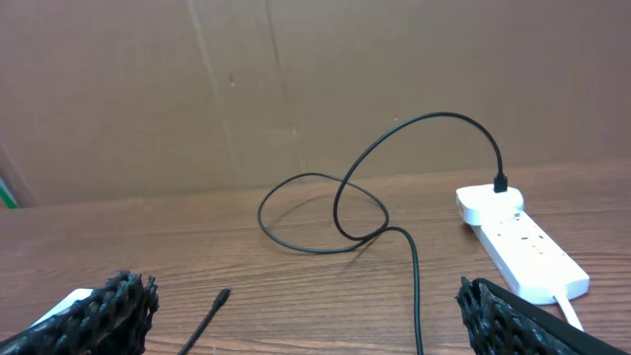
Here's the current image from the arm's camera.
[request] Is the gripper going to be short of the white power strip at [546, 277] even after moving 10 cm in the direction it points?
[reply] Yes.
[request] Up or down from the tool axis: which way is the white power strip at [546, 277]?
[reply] Down.
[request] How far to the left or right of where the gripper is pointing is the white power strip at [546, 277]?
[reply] Right: 22.0 cm.
